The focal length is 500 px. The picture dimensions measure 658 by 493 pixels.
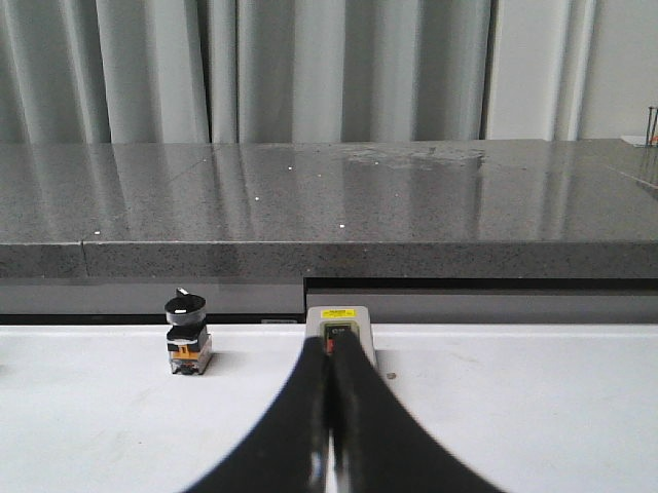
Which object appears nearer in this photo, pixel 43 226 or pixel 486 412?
pixel 486 412

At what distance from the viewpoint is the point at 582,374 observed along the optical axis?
0.453 metres

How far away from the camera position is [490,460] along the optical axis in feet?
1.179

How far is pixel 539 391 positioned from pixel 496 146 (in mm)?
680

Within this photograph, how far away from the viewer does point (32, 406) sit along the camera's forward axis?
0.422 meters

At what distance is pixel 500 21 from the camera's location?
3.341 feet

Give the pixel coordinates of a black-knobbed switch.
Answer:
(187,331)

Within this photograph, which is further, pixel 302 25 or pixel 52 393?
pixel 302 25

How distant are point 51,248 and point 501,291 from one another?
0.464 m

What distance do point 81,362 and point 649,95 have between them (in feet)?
3.717

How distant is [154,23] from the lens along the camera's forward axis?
3.388 feet

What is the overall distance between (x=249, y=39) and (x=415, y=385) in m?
0.823

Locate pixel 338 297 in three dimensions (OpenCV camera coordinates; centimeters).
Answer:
(1.4, 6.7, 54.2)

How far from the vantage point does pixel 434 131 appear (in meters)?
1.134

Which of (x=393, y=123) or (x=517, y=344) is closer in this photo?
(x=517, y=344)

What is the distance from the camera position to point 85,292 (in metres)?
0.548

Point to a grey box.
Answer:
(339, 331)

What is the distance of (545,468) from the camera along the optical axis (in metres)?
0.352

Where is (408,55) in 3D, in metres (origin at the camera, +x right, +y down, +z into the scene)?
(0.174, -0.374, 1.065)
